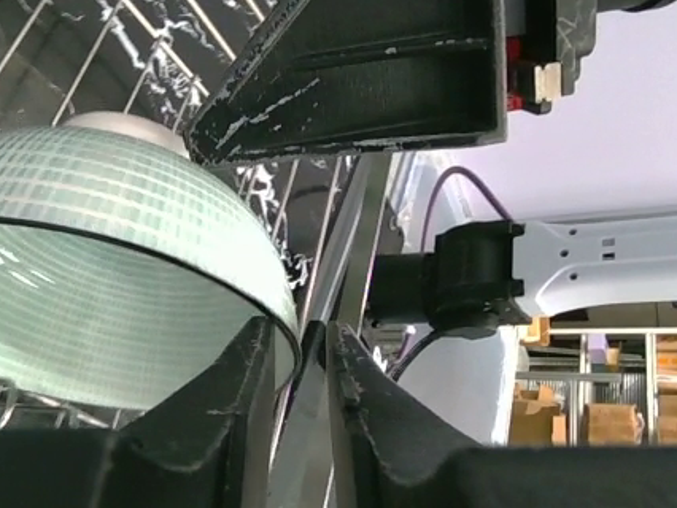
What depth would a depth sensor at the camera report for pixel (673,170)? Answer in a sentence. The depth of pixel (673,170) is 76.5 centimeters.
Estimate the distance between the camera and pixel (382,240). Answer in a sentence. The distance from the camera to pixel (382,240) comes out to 60.5 centimeters.
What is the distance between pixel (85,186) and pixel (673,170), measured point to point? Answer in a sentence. The 3D distance between pixel (85,186) and pixel (673,170) comes to 79.3 centimeters.
